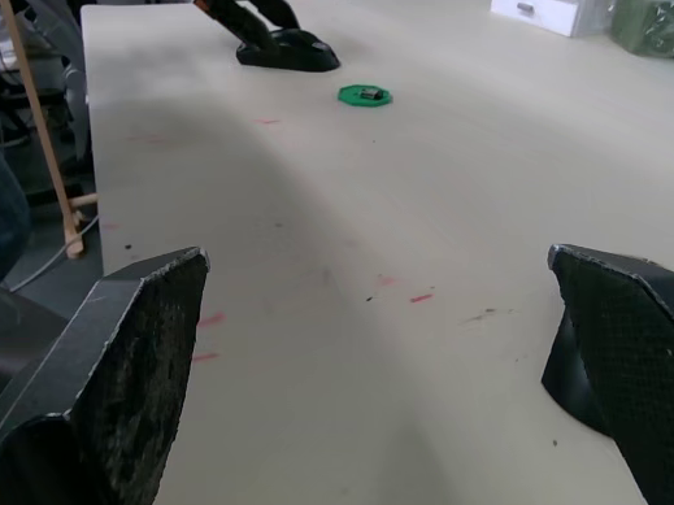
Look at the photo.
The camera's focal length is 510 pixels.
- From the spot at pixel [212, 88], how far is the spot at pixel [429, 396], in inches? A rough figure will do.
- 14 in.
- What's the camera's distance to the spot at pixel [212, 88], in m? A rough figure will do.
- 0.46 m.
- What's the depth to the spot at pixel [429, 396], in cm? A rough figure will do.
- 20 cm.
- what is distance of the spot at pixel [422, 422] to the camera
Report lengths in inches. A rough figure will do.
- 7 in.
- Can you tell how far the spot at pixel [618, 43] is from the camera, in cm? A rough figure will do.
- 65 cm.
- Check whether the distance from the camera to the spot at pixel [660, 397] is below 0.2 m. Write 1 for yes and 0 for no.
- 1
